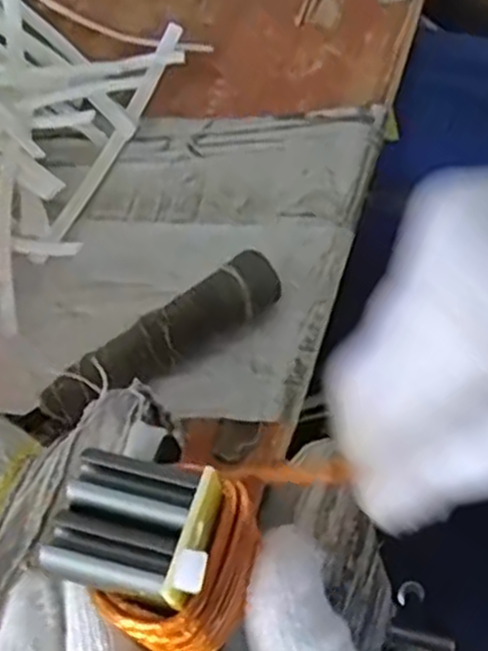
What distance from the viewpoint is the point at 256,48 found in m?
0.54

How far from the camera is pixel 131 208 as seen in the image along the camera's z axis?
471mm

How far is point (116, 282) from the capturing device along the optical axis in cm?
44.2

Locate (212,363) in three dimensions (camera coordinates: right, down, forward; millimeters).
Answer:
(-16, 21, 413)

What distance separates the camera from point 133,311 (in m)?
0.43

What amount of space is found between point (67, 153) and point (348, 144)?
0.17 metres

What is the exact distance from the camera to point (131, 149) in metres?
0.49

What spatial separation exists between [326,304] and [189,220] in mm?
93

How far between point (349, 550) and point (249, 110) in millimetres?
344

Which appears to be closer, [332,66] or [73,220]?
[73,220]

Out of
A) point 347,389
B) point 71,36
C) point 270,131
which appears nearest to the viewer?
point 347,389

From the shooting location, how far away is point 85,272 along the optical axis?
44.4 centimetres

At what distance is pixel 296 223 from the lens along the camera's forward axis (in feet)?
1.49

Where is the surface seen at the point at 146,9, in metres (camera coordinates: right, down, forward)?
(-0.061, -0.201, 0.564)

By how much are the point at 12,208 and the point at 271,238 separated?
142 millimetres

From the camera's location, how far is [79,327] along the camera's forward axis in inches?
16.81

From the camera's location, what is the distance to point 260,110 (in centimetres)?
50.8

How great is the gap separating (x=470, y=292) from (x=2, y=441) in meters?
0.17

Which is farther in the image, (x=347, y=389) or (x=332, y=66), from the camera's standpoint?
(x=332, y=66)

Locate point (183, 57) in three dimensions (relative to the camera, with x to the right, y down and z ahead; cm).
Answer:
(-3.3, -15.4, 50.3)

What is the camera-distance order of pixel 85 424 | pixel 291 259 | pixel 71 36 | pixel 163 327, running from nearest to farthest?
pixel 85 424 → pixel 163 327 → pixel 291 259 → pixel 71 36

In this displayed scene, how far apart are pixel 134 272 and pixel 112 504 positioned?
27.5 centimetres

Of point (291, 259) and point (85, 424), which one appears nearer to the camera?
point (85, 424)
